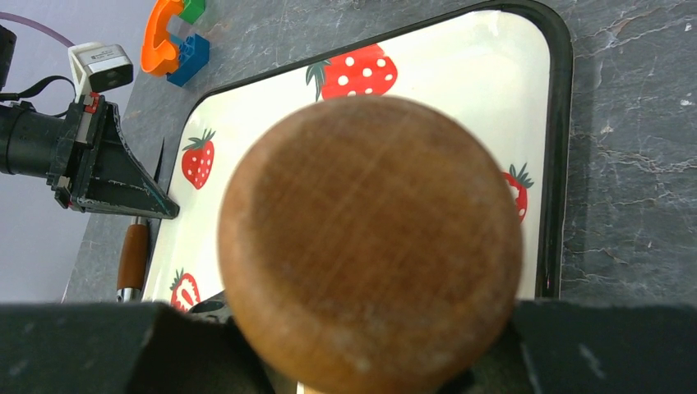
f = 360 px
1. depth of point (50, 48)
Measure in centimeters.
53.7
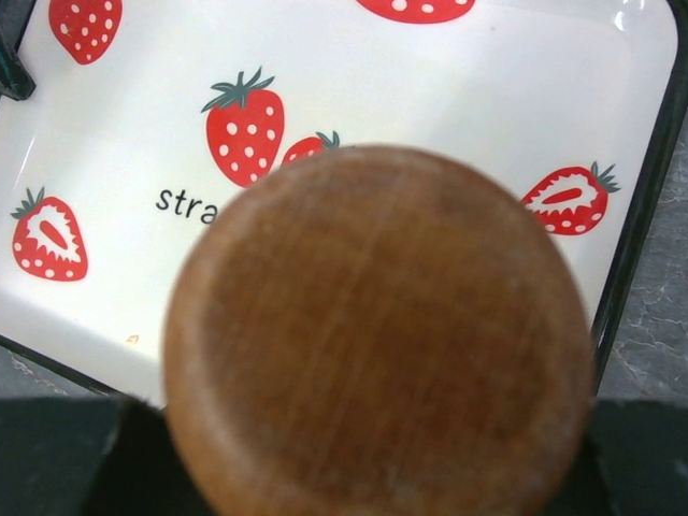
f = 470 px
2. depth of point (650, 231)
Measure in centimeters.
18.9
